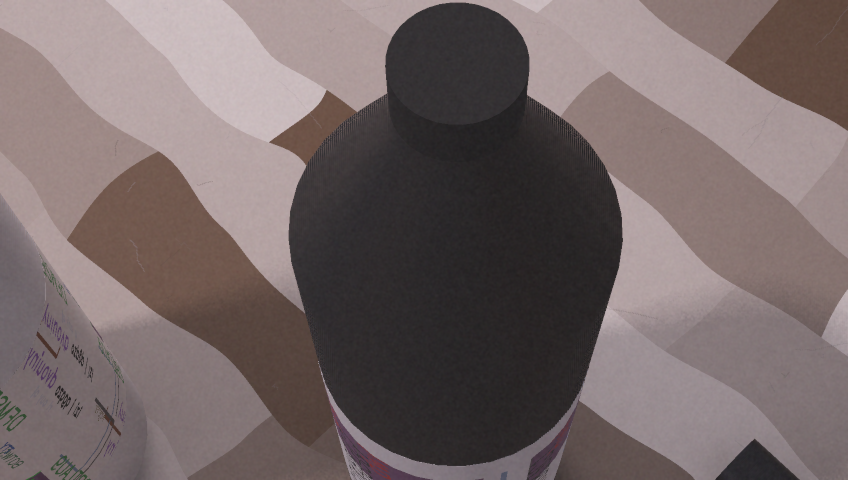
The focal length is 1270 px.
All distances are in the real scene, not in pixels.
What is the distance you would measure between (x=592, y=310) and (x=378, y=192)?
67 mm

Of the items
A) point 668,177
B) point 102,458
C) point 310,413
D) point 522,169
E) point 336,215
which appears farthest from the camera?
point 668,177

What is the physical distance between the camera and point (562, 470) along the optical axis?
543 mm

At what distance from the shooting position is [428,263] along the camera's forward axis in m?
0.294

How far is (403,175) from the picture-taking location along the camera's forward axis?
0.931 feet

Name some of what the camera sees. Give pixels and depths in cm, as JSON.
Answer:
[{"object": "bottle", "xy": [455, 260], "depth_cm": 29.3}]

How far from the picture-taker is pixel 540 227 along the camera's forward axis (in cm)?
29.7

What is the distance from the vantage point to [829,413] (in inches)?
21.72

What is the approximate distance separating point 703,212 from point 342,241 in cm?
32.3

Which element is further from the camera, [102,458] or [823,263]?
[823,263]

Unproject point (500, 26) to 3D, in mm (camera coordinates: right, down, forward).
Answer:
(16, -45, 267)

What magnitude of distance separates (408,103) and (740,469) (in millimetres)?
312

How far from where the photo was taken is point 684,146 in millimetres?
608

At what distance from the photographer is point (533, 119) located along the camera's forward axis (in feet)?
0.958

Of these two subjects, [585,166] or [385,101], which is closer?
[385,101]

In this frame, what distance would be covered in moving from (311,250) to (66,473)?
209 mm

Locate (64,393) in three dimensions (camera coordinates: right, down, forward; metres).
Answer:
(-0.125, 0.053, 0.443)

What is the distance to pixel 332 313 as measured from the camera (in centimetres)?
31.9
